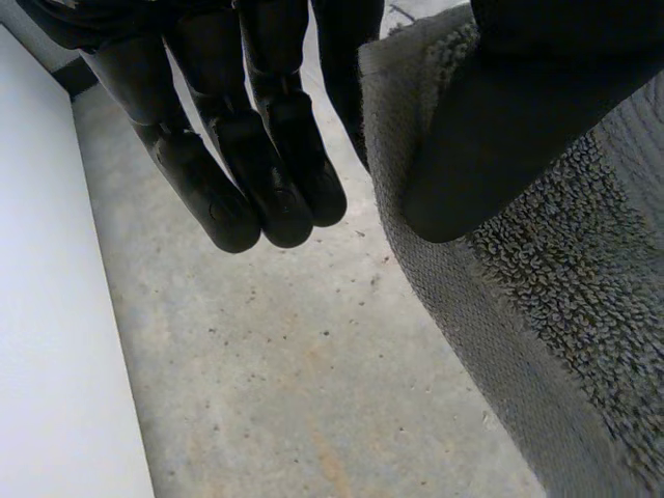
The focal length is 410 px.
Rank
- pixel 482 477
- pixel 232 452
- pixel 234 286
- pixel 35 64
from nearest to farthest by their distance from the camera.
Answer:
pixel 482 477
pixel 232 452
pixel 234 286
pixel 35 64

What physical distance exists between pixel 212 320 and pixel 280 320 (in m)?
0.118

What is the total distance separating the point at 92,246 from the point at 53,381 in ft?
1.131

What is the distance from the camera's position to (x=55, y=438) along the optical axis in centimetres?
44.0

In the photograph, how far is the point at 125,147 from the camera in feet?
2.950

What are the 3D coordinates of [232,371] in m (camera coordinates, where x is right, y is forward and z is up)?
(-0.142, 0.578, -0.170)

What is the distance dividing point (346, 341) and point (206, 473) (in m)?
0.246

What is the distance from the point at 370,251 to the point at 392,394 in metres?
0.199

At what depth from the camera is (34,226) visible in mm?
614

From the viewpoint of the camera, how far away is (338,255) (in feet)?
1.976

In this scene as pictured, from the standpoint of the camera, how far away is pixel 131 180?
0.844 metres

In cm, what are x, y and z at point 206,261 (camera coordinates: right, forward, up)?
(-21.2, 68.5, -1.6)

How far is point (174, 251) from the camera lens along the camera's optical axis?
718mm

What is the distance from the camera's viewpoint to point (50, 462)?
419mm

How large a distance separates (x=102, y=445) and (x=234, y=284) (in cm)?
27.1

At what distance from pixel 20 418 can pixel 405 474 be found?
1.338 ft

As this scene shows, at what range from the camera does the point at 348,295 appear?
22.44 inches

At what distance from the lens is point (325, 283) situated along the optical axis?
589 mm

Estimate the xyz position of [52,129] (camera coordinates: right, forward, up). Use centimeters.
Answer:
(-59.9, 86.1, 26.3)

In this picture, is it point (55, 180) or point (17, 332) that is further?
point (55, 180)

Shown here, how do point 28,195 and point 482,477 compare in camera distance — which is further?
point 28,195

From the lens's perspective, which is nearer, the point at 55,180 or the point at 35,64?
the point at 55,180

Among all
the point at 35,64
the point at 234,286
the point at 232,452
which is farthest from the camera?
the point at 35,64
